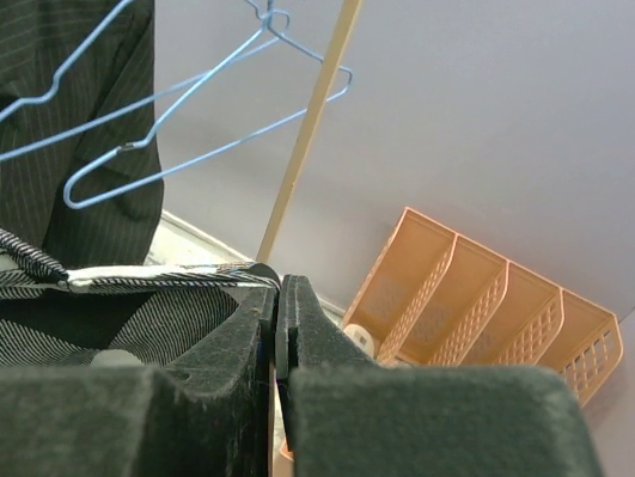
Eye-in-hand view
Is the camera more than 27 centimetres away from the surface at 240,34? yes
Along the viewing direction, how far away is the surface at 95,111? I'd estimate 59.2 centimetres.
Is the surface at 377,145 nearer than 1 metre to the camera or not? yes
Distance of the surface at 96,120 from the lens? The depth is 59.3 centimetres.
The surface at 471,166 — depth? I'd estimate 66.6 centimetres.
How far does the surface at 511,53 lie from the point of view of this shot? Close to 57.6 centimetres.
